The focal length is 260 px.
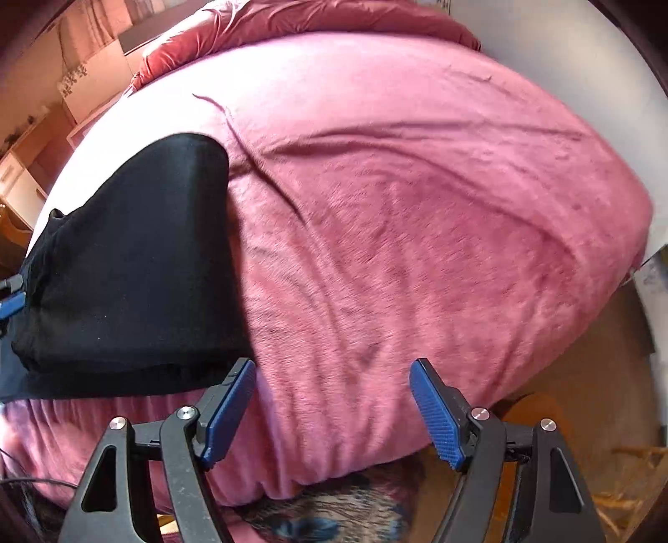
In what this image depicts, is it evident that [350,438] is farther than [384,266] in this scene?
No

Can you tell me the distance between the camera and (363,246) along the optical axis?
15.9 cm

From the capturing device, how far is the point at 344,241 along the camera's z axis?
0.160 m

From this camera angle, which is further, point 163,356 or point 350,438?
point 350,438

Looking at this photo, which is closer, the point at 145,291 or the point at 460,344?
the point at 145,291

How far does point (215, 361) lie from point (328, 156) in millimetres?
172

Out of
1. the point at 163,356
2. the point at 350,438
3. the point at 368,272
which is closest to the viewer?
the point at 163,356

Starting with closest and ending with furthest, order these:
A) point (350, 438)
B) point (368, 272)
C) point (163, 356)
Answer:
point (163, 356), point (350, 438), point (368, 272)

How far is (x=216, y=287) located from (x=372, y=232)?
10.1cm

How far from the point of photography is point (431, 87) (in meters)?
0.232

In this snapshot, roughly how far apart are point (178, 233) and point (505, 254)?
0.720 ft

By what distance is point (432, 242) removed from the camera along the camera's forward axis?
0.543 feet

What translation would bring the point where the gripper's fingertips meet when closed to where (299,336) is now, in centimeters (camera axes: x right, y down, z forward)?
(-1.8, -1.2, 0.6)

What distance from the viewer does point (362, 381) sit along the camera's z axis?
0.431ft

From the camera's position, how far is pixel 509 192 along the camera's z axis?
6.99 inches

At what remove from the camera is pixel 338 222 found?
165 millimetres

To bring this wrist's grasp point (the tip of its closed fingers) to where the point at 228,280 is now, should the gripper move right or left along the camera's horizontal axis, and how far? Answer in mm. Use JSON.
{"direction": "left", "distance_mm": 58}

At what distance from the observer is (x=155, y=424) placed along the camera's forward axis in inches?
2.50

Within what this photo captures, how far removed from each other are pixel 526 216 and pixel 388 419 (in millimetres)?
196

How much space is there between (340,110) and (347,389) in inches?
9.44

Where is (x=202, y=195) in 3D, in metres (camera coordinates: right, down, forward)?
(-0.080, -0.060, 0.138)

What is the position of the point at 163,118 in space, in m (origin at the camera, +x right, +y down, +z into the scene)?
(-0.239, -0.246, 0.245)

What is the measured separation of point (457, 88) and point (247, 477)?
1.511 feet

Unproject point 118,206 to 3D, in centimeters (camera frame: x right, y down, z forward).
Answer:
(-14.8, -5.9, 12.6)

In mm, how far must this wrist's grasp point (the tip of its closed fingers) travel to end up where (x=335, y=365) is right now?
3

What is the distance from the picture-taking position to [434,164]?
0.630ft

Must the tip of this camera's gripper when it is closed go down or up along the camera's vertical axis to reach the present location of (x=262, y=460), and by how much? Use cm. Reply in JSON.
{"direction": "down", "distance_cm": 5.7}
